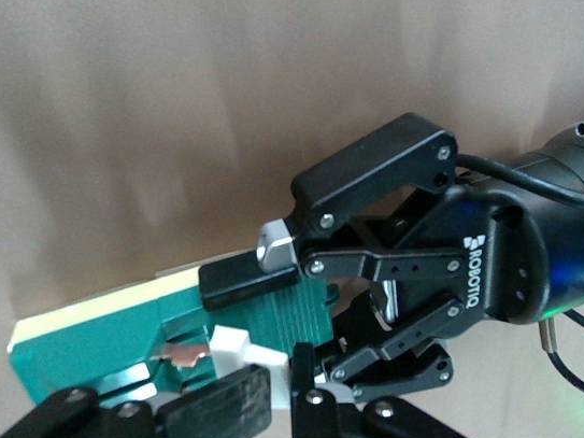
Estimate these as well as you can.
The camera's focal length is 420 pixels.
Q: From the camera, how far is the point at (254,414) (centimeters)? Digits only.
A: 13.1
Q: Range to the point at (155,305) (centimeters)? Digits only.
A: 16.1
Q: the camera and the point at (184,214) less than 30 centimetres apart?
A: yes
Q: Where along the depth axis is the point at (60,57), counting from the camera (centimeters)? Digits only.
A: 13.8
